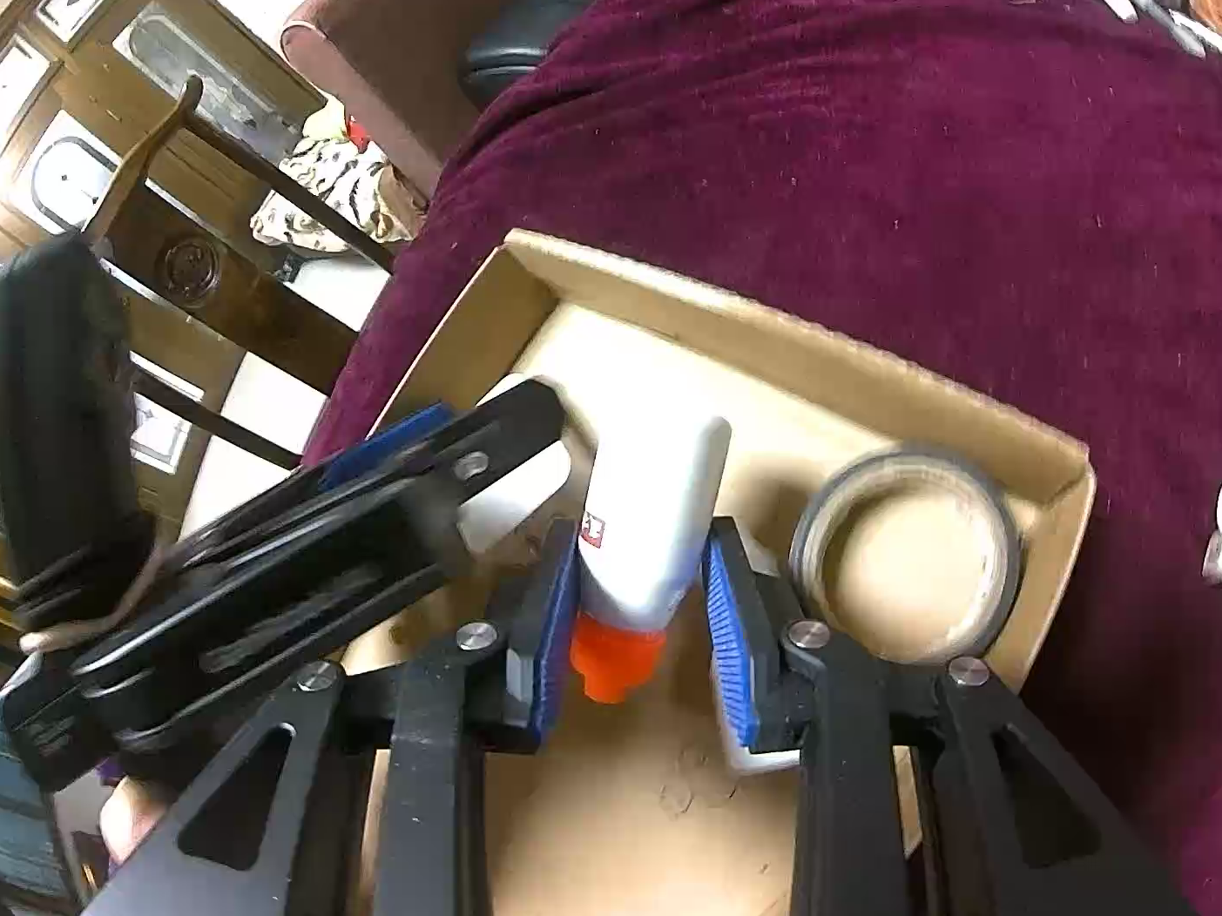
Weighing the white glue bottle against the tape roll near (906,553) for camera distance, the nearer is the white glue bottle.
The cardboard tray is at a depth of 5 inches.
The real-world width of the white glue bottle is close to 1 inch.
